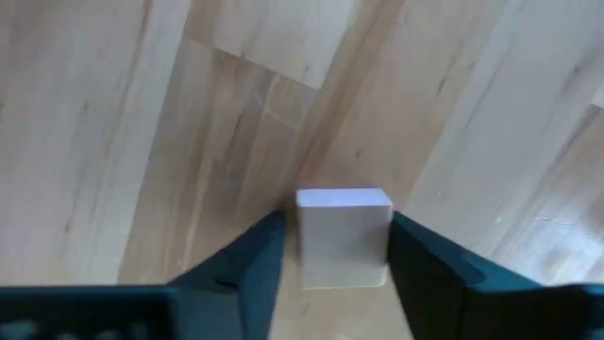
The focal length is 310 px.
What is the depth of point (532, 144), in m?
0.107
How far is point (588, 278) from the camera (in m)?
0.128
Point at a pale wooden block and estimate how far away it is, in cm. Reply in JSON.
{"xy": [344, 215], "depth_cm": 9.4}
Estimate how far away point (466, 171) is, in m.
0.108
